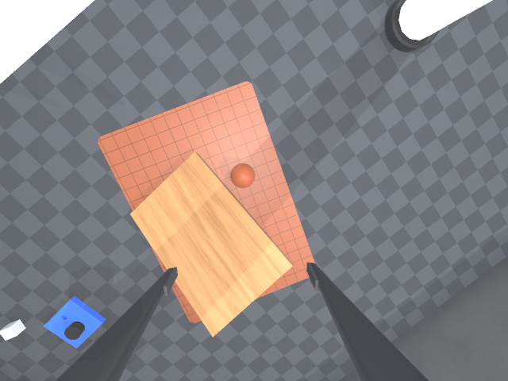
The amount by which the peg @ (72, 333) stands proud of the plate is 12 mm.
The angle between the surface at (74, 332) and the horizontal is 1°.
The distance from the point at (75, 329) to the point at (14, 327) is 108 mm.
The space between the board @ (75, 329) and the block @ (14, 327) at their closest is 41 mm.
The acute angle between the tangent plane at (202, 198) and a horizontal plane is 26°.
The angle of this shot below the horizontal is 79°.
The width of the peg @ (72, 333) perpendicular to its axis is 27 mm.
